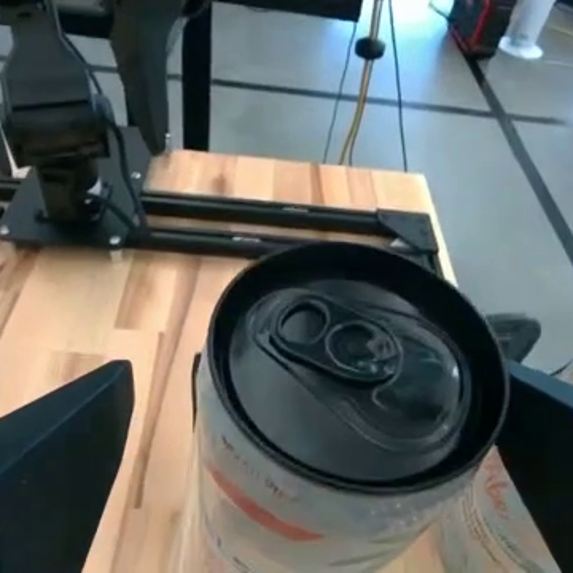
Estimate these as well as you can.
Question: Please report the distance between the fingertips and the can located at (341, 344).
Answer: 16 mm

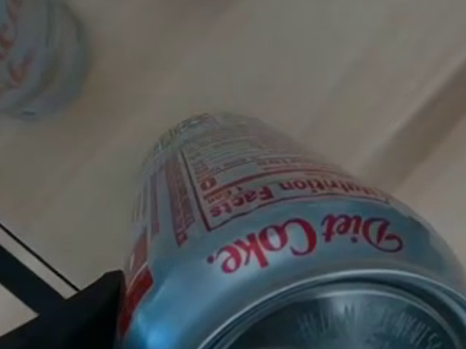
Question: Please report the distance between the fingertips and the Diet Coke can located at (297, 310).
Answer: 45 mm

